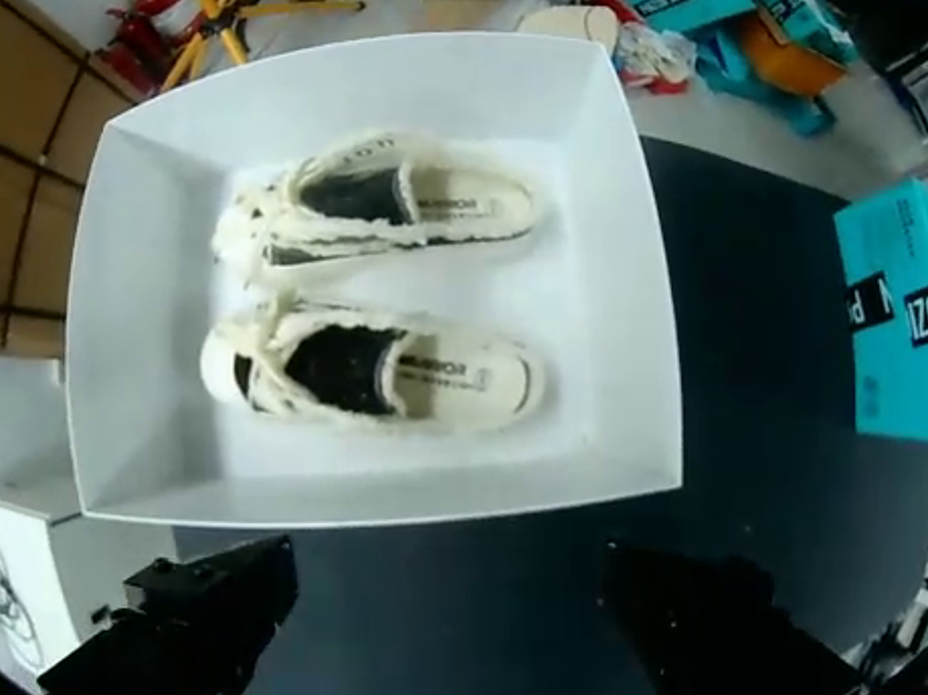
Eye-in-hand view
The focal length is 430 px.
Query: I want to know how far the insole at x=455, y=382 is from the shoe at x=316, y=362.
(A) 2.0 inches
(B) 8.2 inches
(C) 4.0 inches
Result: C
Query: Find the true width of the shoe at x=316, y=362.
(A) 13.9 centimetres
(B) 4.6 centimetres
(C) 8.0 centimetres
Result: C
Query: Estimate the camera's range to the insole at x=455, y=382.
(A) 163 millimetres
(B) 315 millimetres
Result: B
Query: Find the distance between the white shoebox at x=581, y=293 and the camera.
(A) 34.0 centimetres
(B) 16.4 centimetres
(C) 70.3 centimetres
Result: A
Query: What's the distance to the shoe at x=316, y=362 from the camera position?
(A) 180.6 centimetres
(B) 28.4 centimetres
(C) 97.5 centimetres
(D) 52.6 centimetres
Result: B
